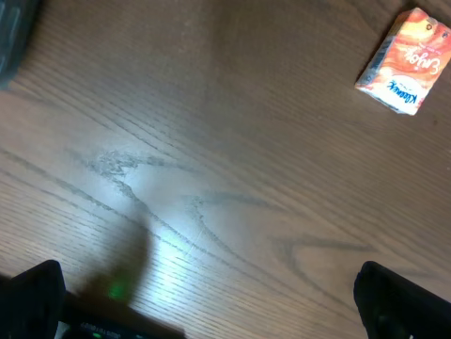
Before approaching the orange box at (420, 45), how far must I move horizontally and vertically to be lined up? (in millimetres) A rough figure will do. Write numbers in words.
one hundred seventy-seven millimetres to the right and fifty-four millimetres up

please estimate depth for the orange box
(in millimetres) A rough figure will do. Write numbers in words.
two hundred fifty-two millimetres

